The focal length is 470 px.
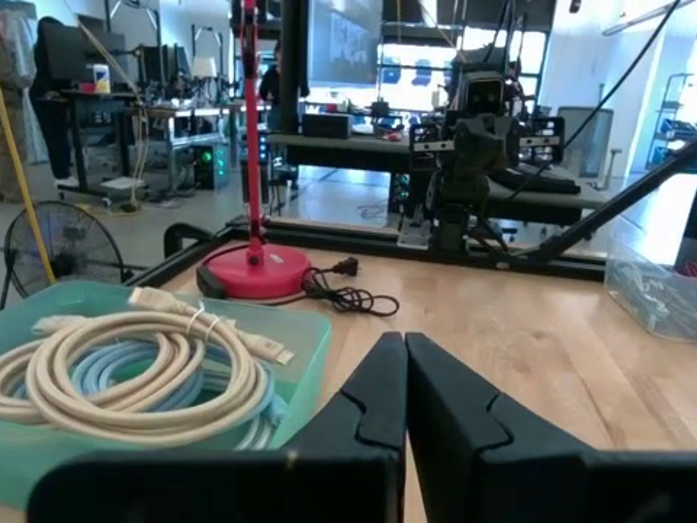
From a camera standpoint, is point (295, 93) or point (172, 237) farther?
point (295, 93)

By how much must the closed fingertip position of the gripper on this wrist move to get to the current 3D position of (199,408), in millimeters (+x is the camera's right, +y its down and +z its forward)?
(-99, 66, 167)

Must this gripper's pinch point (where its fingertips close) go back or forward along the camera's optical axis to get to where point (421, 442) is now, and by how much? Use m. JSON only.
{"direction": "back", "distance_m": 0.022}

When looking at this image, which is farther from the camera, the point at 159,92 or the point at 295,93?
the point at 159,92

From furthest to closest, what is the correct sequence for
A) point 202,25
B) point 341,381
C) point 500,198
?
point 202,25, point 500,198, point 341,381

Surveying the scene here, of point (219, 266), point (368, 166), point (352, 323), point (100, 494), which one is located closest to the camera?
point (100, 494)

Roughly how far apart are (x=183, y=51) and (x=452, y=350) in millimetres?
4659

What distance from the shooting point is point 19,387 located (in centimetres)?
31.8

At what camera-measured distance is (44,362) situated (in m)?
0.285

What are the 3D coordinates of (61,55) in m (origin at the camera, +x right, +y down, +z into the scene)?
(-2.256, -1.617, 3.722)

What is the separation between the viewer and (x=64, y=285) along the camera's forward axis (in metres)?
0.425

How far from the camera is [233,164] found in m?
4.948

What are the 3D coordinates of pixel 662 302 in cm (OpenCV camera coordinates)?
(36.9, 4.9, 54.1)

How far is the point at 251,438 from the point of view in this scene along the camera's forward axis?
0.301m

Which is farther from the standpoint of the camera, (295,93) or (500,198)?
(295,93)

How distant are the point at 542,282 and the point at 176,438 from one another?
589 millimetres

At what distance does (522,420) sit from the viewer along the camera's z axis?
0.214ft

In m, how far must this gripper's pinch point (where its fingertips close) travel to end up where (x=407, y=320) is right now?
0.454

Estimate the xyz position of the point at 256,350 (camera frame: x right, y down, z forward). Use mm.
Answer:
(-70, 68, 357)

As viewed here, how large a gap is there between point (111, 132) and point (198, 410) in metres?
4.689

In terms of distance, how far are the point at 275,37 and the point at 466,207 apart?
29.00 inches

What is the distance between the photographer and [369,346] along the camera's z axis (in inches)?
19.38

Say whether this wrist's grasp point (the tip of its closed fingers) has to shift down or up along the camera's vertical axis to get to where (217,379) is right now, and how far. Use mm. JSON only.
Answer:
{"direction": "down", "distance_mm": 67}

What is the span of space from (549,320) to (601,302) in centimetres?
11.8

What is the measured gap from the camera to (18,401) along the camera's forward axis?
282 millimetres

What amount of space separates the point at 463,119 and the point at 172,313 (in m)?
0.398

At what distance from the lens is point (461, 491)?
6.6cm
